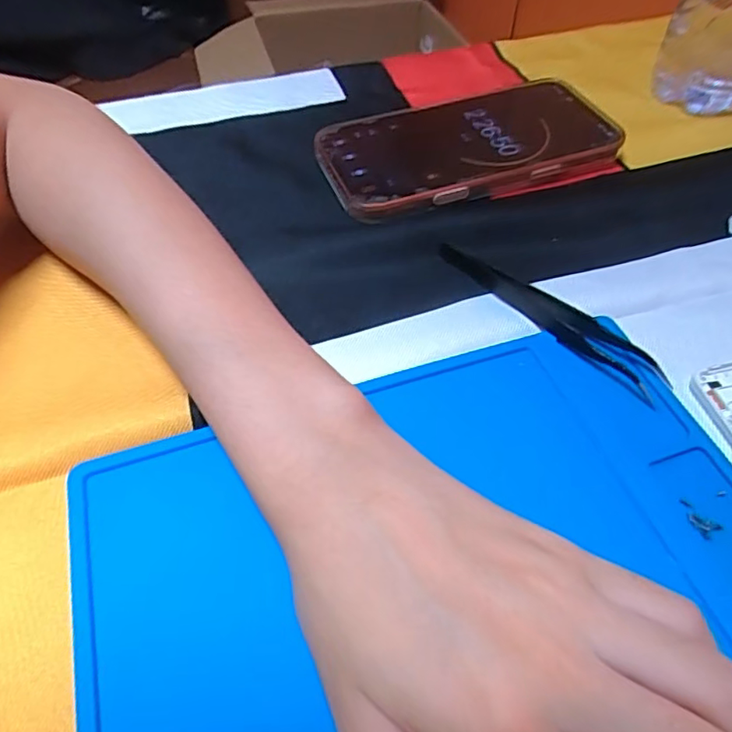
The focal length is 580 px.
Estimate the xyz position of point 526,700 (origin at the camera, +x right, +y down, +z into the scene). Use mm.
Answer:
(35, 74, 128)

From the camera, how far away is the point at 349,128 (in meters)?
0.339

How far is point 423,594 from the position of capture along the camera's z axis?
0.148 m

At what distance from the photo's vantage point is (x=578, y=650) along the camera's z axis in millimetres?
136

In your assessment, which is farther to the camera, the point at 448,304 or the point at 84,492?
the point at 448,304

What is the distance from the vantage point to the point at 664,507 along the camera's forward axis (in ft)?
0.668

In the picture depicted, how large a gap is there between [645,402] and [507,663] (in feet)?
0.439

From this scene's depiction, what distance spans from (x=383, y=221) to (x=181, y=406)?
137 millimetres

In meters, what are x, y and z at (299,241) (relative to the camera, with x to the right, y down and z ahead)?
(-0.033, -0.062, 0.289)

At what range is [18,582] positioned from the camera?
0.188 metres

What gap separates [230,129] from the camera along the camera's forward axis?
367mm

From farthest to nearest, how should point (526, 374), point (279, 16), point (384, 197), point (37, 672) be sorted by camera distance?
point (279, 16), point (384, 197), point (526, 374), point (37, 672)

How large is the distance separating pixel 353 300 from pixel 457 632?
0.157 metres

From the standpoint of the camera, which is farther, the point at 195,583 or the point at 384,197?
the point at 384,197

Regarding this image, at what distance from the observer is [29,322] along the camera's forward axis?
260 millimetres

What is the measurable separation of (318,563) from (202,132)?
0.986 ft

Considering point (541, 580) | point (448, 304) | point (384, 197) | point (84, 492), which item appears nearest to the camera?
point (541, 580)

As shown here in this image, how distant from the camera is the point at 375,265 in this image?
0.895 ft

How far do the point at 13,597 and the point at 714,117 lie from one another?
43.6 cm

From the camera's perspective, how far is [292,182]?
0.327m

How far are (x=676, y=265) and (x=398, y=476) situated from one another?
0.196 metres

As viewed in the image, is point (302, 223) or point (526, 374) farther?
point (302, 223)

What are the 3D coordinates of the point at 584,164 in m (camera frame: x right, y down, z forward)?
(0.121, -0.111, 0.321)
